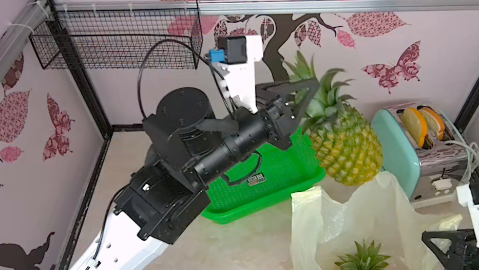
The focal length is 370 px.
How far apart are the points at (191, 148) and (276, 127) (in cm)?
10.7
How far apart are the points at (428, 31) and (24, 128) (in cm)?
105.4
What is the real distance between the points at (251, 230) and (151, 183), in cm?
60.6
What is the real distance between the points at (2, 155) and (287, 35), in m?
0.749
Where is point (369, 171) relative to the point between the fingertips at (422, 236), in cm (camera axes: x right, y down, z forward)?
-10.0, -10.9, -5.0
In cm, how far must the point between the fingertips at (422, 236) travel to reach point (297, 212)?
21.0
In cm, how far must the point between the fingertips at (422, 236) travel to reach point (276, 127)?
34.0
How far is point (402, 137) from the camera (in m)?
0.951
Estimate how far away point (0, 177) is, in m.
0.781
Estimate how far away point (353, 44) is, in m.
1.060
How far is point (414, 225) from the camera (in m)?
0.996
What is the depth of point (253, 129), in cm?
46.2
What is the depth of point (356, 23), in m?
1.008
